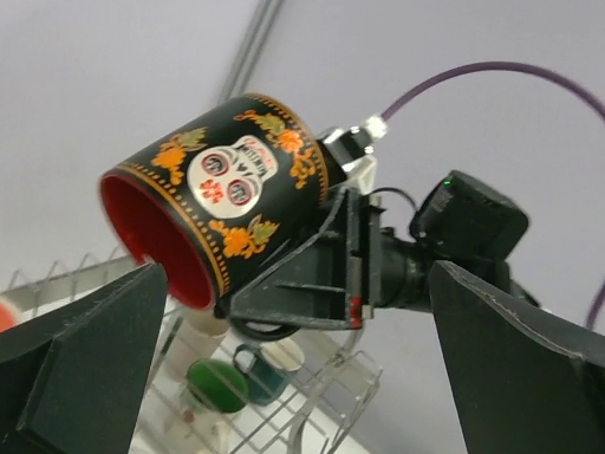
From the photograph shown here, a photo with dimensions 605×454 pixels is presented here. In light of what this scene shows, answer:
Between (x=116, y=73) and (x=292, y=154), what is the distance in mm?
508

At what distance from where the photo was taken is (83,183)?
75.2 centimetres

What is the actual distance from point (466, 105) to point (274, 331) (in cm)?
58.0

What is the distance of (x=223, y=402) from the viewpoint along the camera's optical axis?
73.6 centimetres

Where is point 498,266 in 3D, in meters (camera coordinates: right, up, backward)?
(0.146, -0.030, -0.348)

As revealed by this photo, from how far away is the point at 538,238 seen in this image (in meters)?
0.730

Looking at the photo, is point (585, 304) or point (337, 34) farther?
point (337, 34)

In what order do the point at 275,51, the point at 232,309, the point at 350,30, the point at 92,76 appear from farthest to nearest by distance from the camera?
the point at 275,51, the point at 350,30, the point at 92,76, the point at 232,309

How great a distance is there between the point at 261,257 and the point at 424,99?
1.899 feet

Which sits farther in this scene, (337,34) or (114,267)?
(337,34)

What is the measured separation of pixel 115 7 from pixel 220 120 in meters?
0.449

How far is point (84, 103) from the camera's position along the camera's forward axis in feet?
2.170

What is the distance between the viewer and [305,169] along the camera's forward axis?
0.295 m

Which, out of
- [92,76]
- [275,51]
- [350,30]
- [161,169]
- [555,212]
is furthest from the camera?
[275,51]

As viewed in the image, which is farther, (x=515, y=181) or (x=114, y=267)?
(x=515, y=181)

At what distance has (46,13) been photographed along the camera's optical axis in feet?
1.772

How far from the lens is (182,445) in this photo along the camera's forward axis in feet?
2.243

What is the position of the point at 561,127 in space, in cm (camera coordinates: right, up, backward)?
(38.6, 14.9, -68.6)

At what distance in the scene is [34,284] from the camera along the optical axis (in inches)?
14.30

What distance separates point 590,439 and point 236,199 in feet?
0.709

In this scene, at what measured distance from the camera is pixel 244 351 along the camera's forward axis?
89.1cm

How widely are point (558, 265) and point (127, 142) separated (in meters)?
0.732

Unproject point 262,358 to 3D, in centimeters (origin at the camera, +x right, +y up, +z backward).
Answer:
(-7.0, -23.2, -81.7)
